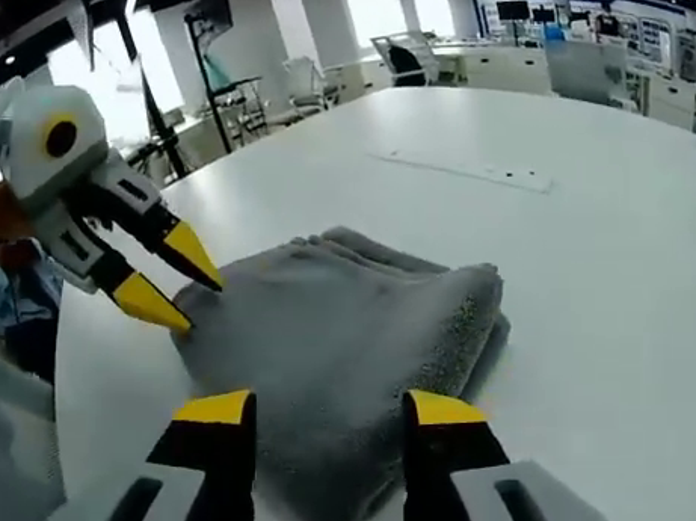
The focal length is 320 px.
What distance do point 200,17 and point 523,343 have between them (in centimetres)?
227.3

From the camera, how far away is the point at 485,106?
0.666m

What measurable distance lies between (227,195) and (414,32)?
2.776 meters

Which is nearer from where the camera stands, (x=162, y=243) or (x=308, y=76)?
(x=162, y=243)

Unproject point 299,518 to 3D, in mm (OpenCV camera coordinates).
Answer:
(-22, 141, 130)

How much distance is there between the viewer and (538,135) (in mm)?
471

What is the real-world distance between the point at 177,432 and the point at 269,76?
5.221m

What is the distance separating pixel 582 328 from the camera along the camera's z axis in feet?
0.601

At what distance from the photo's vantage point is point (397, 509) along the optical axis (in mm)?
129

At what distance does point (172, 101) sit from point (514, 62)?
4280 millimetres

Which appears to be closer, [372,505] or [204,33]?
[372,505]

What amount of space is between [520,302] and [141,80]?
0.907 meters

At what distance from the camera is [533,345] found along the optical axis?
188mm

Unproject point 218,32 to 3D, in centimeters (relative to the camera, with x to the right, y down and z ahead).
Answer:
(-75.0, -138.0, 144.3)

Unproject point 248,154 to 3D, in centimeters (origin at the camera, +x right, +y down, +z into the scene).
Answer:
(-24.1, -26.0, 72.6)

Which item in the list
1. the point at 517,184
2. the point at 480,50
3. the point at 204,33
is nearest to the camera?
the point at 517,184

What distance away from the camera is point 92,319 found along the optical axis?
0.321 m

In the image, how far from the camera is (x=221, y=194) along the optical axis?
550mm

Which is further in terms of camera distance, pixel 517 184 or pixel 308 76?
pixel 308 76

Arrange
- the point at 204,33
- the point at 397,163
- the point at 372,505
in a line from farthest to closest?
the point at 204,33 → the point at 397,163 → the point at 372,505

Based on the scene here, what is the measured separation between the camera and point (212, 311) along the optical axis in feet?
0.676

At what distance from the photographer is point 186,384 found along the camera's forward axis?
221 mm

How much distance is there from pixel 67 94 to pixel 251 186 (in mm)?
427
